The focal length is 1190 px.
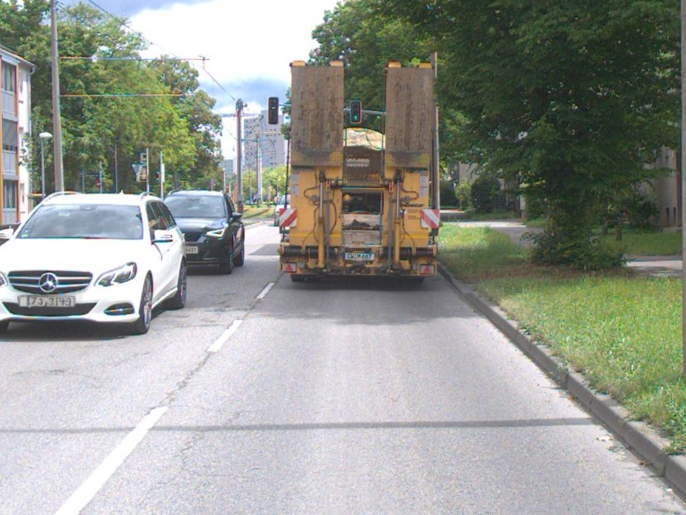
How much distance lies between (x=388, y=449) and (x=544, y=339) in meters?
4.51

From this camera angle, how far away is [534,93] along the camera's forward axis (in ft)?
64.9

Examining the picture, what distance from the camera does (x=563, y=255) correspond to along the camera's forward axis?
21.1m

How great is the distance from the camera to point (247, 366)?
1078 centimetres

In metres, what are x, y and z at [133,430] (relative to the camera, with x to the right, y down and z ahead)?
(-1.38, 1.09, 7.96)

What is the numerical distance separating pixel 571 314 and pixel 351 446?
545cm

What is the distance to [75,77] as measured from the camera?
65513 millimetres

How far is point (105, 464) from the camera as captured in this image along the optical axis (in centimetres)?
699

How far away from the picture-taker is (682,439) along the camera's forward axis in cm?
673

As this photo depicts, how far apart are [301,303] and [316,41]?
54.6 metres

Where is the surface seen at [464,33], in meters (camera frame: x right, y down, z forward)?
(2.22, -3.89, 21.59)

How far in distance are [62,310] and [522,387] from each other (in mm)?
5241

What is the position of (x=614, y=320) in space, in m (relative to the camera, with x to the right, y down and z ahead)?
(2.69, 0.59, 11.80)

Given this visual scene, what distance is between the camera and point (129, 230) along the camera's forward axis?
48.9 feet

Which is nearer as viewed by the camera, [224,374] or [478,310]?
[224,374]

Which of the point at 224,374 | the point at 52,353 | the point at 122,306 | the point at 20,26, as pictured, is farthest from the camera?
the point at 20,26

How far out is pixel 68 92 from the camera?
207 ft

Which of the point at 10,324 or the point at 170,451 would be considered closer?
the point at 170,451

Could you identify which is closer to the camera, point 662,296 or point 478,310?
point 662,296

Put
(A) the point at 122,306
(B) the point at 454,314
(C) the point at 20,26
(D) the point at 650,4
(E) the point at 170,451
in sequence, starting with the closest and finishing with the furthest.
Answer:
(E) the point at 170,451 < (A) the point at 122,306 < (B) the point at 454,314 < (D) the point at 650,4 < (C) the point at 20,26

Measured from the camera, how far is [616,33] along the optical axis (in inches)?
745

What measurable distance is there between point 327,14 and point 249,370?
61.3 metres

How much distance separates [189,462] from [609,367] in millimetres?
3574
